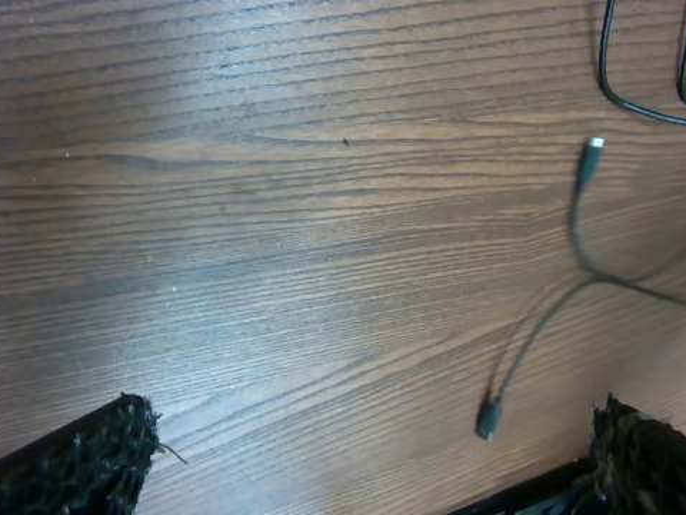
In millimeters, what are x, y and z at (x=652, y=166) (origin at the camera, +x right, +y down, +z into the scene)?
(260, -76, 368)

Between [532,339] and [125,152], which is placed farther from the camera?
[532,339]

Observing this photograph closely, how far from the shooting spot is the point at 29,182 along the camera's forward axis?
0.237 metres

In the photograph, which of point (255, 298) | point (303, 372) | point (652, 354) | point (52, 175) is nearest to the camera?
point (52, 175)

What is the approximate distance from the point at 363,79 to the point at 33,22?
0.519 ft

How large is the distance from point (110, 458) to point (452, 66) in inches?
10.77

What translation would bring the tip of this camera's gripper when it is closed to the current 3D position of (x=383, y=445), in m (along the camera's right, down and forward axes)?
(0.027, 0.121, 0.285)

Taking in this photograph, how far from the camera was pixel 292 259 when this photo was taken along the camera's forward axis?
295mm

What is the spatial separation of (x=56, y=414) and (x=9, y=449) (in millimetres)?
32

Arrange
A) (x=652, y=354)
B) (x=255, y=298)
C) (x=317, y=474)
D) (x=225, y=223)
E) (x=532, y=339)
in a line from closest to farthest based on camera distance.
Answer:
(x=225, y=223) < (x=255, y=298) < (x=317, y=474) < (x=532, y=339) < (x=652, y=354)

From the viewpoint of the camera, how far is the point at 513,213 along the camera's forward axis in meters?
0.339

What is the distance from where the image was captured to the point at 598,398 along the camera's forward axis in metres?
0.457

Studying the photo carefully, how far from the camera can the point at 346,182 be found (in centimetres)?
28.8

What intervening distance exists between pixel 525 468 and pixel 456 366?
0.176m

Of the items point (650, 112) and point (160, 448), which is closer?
point (160, 448)

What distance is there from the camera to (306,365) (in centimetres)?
32.7

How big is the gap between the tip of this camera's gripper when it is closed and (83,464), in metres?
0.052

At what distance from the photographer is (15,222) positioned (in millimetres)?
241

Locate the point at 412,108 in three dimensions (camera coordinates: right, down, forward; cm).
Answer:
(4.3, -9.2, 28.5)

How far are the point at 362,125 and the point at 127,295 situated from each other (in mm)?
166

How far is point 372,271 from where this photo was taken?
31.7 centimetres

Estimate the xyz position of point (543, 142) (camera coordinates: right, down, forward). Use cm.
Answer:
(14.5, -8.3, 32.4)

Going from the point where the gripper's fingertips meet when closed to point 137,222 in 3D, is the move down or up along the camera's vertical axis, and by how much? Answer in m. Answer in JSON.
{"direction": "up", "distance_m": 0.053}

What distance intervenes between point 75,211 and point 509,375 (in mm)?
346

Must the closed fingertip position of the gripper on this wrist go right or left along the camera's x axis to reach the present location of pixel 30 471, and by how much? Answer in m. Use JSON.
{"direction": "left", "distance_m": 0.050}

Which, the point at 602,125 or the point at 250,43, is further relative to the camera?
the point at 602,125

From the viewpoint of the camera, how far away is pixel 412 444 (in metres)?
0.390
